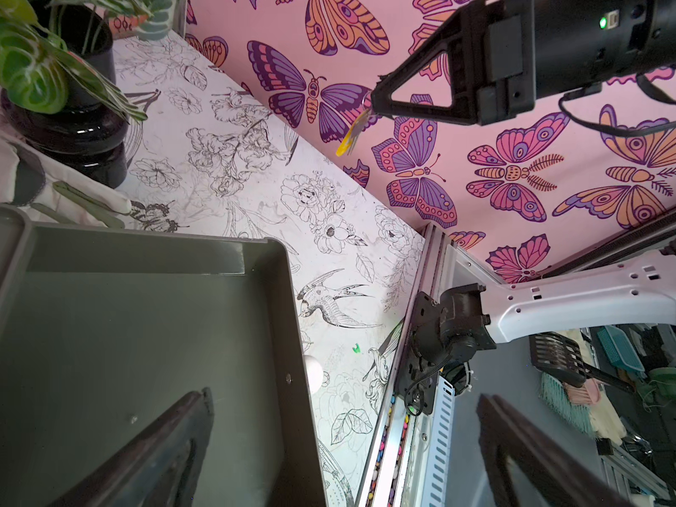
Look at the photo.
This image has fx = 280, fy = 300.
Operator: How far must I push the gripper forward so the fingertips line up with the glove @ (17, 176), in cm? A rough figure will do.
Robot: Around 25 cm
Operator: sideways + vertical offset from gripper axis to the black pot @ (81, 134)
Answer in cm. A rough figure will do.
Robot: 29 cm left, 5 cm up
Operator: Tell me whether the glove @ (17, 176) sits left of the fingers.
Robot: Yes
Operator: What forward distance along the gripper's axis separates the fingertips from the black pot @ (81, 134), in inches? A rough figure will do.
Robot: Around 10 in
